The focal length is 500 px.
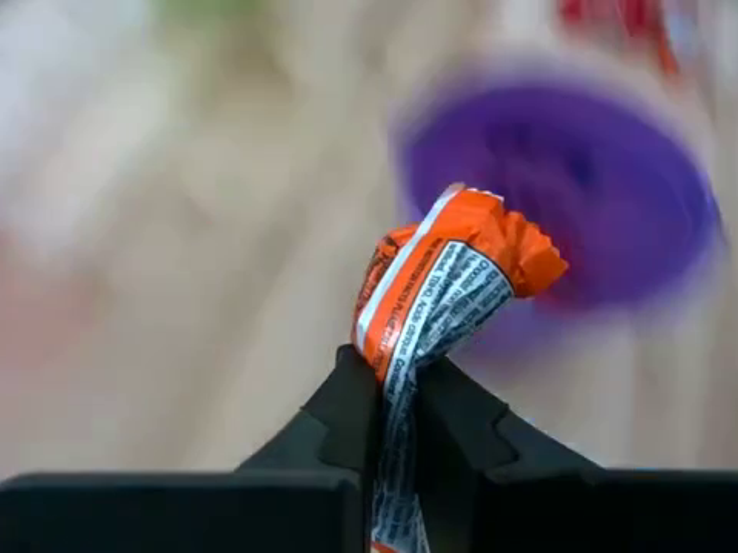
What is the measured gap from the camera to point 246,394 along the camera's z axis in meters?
0.28

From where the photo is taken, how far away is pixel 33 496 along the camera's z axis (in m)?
0.03

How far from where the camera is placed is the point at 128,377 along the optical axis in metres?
0.27

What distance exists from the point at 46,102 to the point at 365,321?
37.8 cm

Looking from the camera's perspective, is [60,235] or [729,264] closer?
[60,235]

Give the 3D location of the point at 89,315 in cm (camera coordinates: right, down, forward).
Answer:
(-16.7, 2.3, 28.7)

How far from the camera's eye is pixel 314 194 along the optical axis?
34.5 centimetres

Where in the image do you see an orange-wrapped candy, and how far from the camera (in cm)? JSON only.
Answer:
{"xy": [438, 295], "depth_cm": 9.4}

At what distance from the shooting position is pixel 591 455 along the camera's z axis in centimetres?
28.4

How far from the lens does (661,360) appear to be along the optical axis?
0.32 meters

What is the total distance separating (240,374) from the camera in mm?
282

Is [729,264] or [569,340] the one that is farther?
[729,264]

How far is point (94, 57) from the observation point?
0.38 meters

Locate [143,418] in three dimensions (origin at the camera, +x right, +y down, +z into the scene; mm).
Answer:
(-124, 78, 265)

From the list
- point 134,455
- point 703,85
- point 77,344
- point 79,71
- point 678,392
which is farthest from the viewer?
point 703,85

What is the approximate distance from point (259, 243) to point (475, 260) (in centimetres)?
24.4

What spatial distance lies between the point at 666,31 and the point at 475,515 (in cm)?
52.1

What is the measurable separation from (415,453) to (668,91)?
467 mm
